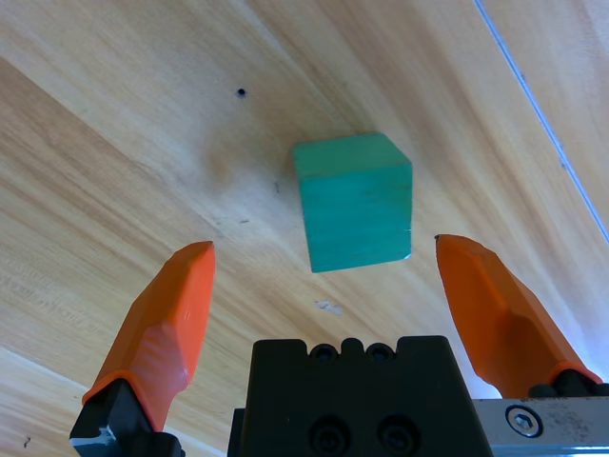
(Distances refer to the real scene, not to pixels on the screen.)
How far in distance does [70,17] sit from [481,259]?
0.17 m

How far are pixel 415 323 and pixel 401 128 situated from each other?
0.12m

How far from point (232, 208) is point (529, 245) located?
15.9cm

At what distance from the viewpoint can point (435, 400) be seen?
0.06m

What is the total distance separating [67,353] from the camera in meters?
0.21

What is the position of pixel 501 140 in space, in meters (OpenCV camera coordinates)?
(0.091, -0.042, 0.170)

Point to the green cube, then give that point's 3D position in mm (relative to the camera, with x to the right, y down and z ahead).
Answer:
[353,201], at (18, -11, 134)

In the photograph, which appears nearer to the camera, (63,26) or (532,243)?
(63,26)

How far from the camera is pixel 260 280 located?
0.20m

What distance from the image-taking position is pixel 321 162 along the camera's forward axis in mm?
140

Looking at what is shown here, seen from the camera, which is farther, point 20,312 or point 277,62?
point 20,312

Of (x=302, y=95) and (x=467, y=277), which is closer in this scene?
(x=467, y=277)

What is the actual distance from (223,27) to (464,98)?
0.10 metres

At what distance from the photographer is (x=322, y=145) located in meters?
0.16

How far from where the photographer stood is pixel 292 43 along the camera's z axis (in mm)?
143

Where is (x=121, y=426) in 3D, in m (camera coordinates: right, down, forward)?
(-0.039, 0.042, 0.080)

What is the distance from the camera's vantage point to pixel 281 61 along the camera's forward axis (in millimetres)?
146

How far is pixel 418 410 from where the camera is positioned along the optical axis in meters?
0.06
